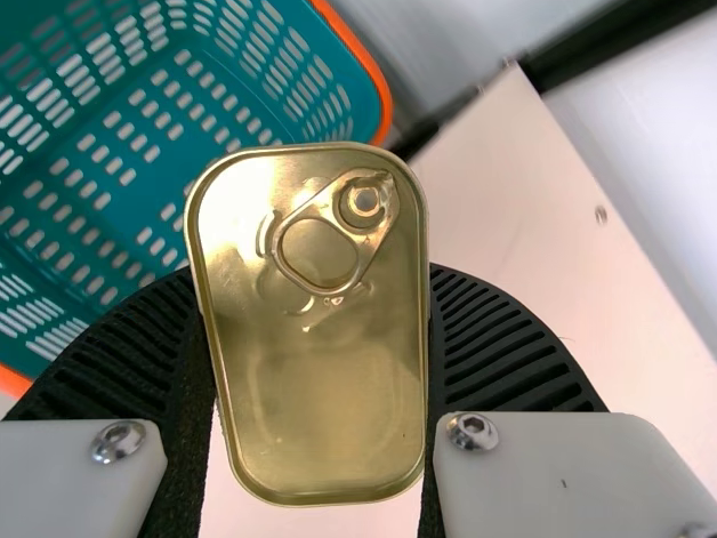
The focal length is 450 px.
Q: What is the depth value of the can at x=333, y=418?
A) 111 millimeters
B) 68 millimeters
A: A)
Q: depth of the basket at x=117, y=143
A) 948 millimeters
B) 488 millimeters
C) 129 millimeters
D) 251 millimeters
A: B)
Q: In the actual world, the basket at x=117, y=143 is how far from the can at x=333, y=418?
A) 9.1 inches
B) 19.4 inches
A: B)
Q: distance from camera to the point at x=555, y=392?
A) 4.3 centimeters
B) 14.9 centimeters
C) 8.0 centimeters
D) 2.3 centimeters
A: C)
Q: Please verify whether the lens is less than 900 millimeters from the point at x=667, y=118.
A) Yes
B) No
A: A)
